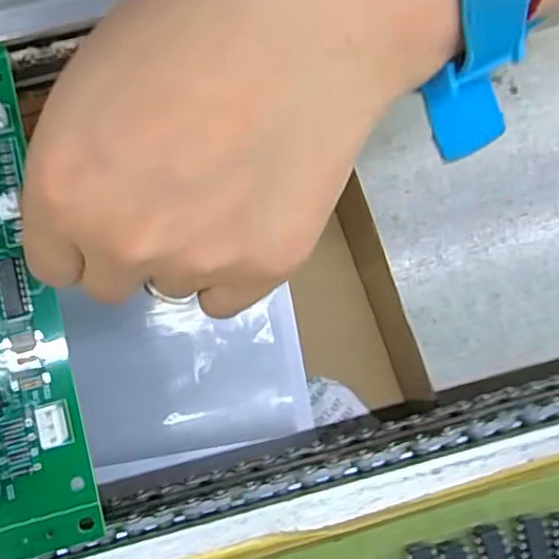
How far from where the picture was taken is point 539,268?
316 millimetres

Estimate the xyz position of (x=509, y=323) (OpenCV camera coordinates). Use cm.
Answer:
(11.4, 2.1, 31.2)

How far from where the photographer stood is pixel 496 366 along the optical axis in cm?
31.0

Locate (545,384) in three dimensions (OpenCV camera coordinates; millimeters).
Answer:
(99, 38, 236)

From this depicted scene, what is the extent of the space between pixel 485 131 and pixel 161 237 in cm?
8.9

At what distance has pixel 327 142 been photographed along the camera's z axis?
0.435 ft

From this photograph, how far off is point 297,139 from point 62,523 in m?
0.138

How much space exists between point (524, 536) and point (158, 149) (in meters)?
0.147

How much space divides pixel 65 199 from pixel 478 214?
23.7 centimetres

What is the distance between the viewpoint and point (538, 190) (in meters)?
0.320

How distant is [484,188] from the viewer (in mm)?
317

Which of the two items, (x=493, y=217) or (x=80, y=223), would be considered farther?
(x=493, y=217)

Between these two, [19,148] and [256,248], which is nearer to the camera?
[256,248]

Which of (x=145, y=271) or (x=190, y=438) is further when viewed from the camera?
(x=190, y=438)

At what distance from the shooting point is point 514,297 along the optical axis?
31.4 centimetres

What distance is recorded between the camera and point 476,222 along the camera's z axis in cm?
31.4

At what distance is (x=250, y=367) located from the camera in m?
0.289

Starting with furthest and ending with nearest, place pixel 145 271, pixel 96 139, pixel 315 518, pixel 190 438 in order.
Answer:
pixel 190 438 > pixel 315 518 > pixel 145 271 > pixel 96 139

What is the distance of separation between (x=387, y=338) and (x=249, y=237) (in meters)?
0.171

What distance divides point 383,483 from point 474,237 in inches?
6.45

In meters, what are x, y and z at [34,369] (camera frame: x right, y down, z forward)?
(-0.078, 0.028, 0.189)

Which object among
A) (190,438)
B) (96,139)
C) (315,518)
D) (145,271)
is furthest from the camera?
(190,438)

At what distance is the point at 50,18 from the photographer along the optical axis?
0.244 metres
